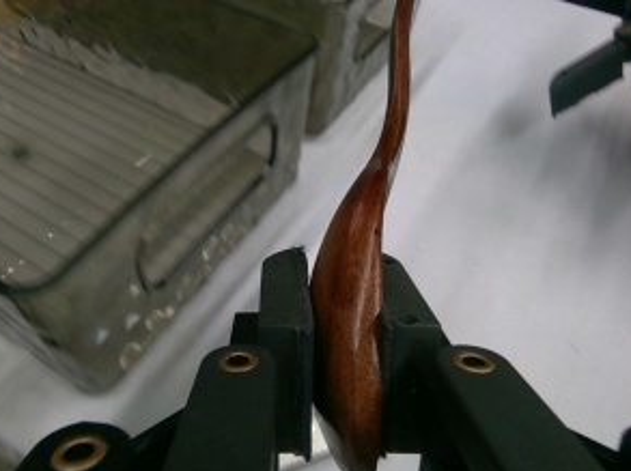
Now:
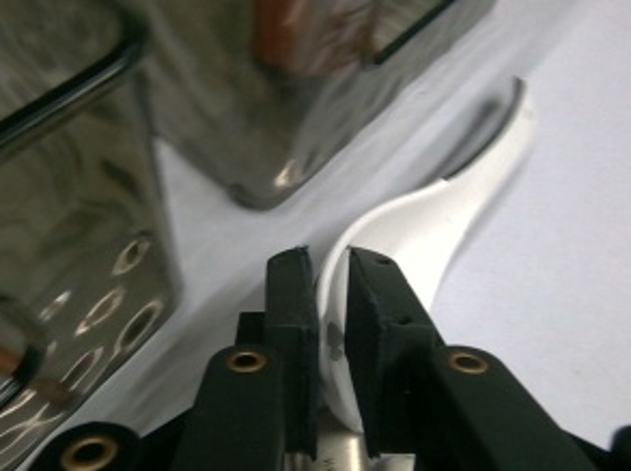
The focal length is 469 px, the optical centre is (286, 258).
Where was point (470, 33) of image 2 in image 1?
[279, 203]
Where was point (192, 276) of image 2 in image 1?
hidden
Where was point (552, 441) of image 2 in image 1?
on the gripper
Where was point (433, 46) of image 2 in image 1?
[236, 232]
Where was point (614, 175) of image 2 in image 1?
hidden
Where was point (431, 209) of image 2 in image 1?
hidden
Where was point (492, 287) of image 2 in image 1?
hidden
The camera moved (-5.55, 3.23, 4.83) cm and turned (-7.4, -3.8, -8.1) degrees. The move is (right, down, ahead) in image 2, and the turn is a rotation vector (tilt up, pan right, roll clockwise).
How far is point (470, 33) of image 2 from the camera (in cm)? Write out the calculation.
In image 1: (279, 203)
Lens distortion: small
Corrected for the turn = (279, 203) rotated by (7.4, 3.8, 8.1) degrees = (323, 142)
Parallax in x = 323 - 470 = -147 px
Pixels from centre = 323 - 286 = 37 px
Depth = (focal length × move right - pixels from centre × move ahead) / parallax = (469 × (-5.55) - 37 × 4.83) / (-147) = (-2602.95 - 178.71) / (-147) = -2781.66 / (-147) = 18.9 cm
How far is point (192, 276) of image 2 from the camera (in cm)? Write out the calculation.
In image 1: hidden, so can't triangulate
Estimated depth ≈ 12.6 cm
